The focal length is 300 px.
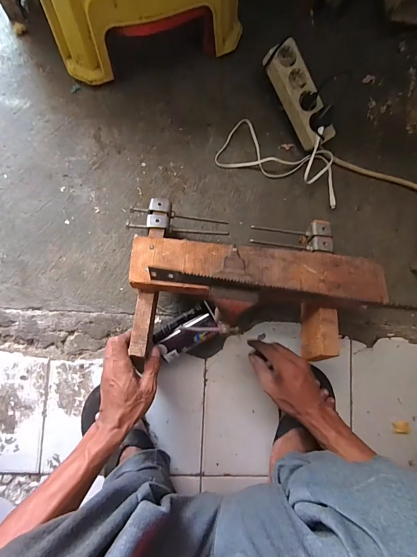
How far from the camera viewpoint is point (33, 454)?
0.546 meters

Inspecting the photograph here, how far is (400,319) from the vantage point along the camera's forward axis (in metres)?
0.625

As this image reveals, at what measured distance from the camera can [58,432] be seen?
551mm

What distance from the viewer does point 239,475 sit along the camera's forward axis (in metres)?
0.566

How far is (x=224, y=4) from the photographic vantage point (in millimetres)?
558

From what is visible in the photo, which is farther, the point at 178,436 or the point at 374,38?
the point at 374,38

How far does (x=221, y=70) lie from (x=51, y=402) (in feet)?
2.474

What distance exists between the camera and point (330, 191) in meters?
0.627

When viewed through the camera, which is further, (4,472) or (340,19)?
(340,19)

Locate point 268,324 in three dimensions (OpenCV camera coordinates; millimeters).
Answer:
(122, 94, 598)

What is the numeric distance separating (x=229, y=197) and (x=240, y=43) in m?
0.338

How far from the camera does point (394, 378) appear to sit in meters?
0.614

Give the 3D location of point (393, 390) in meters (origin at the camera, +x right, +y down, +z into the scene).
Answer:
(0.383, 0.230, 0.612)

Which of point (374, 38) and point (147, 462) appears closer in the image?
point (147, 462)

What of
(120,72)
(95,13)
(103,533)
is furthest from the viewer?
(120,72)

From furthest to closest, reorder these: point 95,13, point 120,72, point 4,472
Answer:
1. point 120,72
2. point 4,472
3. point 95,13

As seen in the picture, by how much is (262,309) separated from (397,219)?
13.82 inches

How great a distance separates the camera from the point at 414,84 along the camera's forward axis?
64.9 cm

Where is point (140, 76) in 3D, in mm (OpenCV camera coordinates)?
(-144, -423, 621)

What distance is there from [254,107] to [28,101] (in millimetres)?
476

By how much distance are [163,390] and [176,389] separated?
0.025 meters

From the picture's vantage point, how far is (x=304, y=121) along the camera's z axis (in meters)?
0.583

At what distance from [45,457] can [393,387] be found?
694 mm
